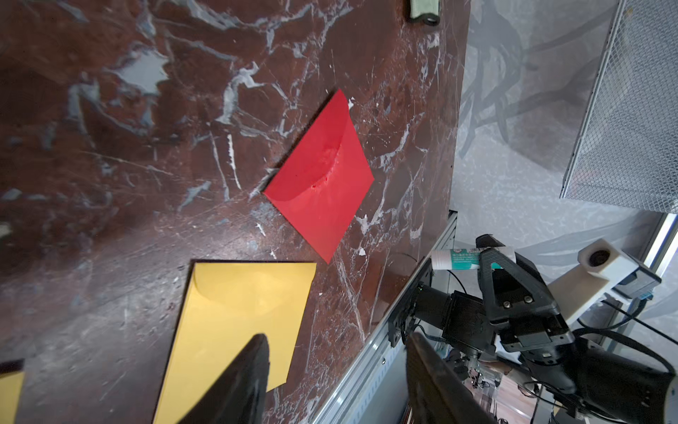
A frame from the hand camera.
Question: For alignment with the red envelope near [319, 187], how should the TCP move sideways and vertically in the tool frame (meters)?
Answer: 0.016 left / 0.012 up

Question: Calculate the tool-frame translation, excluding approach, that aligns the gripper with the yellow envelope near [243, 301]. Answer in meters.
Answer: 0.066 left / 0.042 down

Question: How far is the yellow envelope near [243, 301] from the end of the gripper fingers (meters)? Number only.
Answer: 0.099

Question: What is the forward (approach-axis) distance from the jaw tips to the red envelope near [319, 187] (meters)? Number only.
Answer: 0.129

